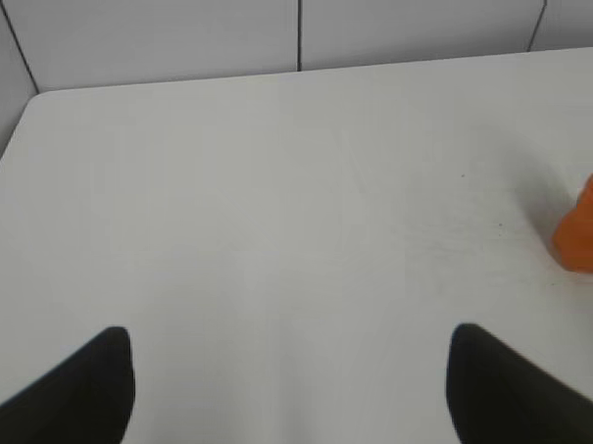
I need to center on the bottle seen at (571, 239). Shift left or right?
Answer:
Right.
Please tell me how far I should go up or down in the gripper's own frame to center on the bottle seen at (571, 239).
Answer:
Down by 8.7 centimeters.
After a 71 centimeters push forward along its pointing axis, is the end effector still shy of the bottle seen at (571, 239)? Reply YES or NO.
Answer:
NO.
